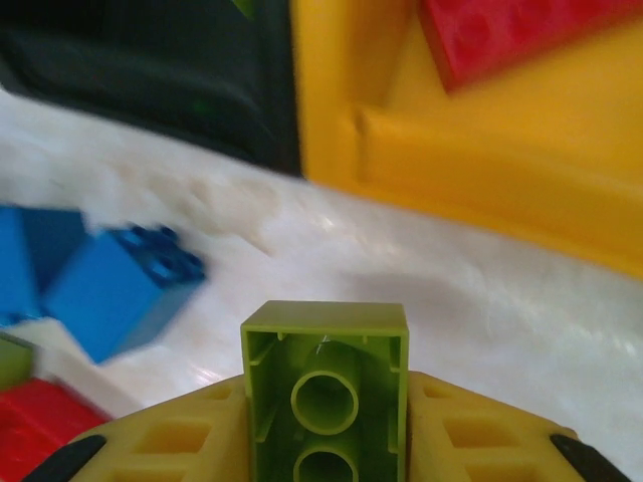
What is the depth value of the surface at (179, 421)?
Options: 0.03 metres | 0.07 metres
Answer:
0.07 metres
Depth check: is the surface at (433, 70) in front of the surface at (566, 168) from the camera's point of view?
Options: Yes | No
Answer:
No
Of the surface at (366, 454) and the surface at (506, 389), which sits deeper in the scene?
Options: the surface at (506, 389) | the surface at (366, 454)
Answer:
the surface at (506, 389)
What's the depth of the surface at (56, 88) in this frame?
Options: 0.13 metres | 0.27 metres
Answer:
0.13 metres
